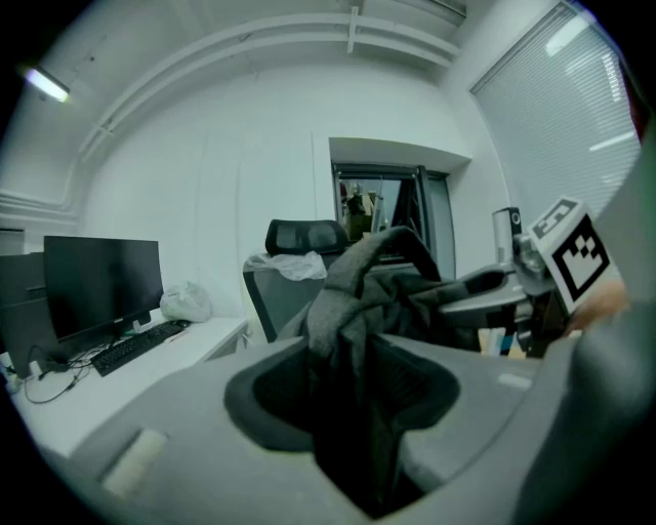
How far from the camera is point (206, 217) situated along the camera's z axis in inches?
30.32

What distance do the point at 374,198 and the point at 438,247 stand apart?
0.73 m

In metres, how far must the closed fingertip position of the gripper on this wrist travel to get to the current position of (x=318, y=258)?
0.53

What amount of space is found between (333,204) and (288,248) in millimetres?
358

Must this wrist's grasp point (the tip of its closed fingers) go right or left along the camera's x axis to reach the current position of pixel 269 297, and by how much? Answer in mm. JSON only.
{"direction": "left", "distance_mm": 247}

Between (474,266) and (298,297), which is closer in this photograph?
(298,297)

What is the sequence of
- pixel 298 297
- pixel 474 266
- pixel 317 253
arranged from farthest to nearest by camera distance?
pixel 474 266 → pixel 317 253 → pixel 298 297

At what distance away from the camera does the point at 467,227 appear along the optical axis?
3.519ft

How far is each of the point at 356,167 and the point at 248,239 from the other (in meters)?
0.91

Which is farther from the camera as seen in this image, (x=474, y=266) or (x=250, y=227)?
(x=474, y=266)

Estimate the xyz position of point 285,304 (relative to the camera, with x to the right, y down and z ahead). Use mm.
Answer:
(-181, 165, 560)

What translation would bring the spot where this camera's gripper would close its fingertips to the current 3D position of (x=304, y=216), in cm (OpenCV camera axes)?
(-15.8, -28.5, 68.4)

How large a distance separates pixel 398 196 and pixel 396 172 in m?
0.32

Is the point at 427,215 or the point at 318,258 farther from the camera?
the point at 427,215

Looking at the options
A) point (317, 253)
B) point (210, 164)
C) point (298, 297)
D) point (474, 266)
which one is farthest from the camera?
point (474, 266)

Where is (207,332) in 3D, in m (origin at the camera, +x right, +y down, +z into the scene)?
(-0.577, 0.332, 0.557)

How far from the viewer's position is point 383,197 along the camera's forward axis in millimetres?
1318

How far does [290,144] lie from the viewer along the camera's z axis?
0.78m

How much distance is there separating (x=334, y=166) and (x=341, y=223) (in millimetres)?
436

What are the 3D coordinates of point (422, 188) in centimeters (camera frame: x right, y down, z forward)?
(71.7, -58.3, 107.9)

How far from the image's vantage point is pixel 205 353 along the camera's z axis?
405mm

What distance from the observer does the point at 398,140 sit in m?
0.81

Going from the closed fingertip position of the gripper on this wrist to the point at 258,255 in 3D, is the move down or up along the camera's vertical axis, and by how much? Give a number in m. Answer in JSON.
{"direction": "up", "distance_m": 0.071}

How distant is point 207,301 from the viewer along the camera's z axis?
2.499ft

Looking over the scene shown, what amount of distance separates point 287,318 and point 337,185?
919 mm

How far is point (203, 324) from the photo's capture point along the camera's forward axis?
63.6cm

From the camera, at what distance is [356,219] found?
4.246ft
